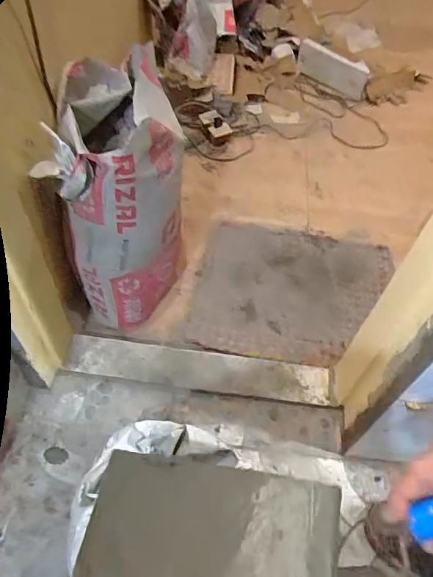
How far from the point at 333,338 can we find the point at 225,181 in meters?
0.571

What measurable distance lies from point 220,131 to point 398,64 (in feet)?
2.694

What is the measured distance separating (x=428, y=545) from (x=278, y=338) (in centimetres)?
62.0

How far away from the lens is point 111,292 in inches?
36.91

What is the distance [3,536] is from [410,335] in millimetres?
750

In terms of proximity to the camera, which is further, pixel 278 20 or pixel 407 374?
pixel 278 20

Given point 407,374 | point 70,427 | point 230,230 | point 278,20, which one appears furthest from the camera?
point 278,20

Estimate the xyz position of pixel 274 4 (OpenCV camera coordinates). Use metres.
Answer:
(0.215, -1.047, 1.609)

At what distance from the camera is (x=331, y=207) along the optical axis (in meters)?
1.277

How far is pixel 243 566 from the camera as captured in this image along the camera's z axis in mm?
306

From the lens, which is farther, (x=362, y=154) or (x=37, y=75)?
(x=362, y=154)

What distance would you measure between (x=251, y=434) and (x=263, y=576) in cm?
59.8

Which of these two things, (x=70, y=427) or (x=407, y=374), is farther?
(x=70, y=427)

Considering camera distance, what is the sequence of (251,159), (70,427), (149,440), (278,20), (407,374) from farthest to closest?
1. (278,20)
2. (251,159)
3. (70,427)
4. (149,440)
5. (407,374)

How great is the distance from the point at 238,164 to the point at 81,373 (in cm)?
79.7

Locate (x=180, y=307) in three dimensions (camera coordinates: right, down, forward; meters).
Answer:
(-0.085, 0.045, 1.044)

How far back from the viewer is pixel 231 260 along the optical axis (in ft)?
3.736

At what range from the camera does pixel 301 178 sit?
134.3 centimetres

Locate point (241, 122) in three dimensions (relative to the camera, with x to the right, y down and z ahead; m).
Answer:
(0.082, -0.538, 1.418)

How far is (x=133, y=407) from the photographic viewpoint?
0.894 m

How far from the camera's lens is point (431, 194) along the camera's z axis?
49.68 inches

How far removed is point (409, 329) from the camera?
2.103 feet

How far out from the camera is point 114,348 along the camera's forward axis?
0.931 m
